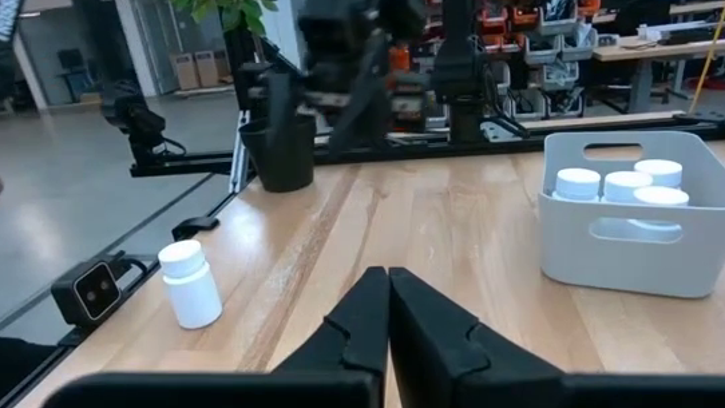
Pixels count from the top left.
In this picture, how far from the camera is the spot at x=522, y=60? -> Around 2.24m.
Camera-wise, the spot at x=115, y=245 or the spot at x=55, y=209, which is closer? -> The spot at x=115, y=245.
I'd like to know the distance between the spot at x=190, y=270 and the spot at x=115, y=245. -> Around 2.67m.
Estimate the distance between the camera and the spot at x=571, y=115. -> Around 2.27m.
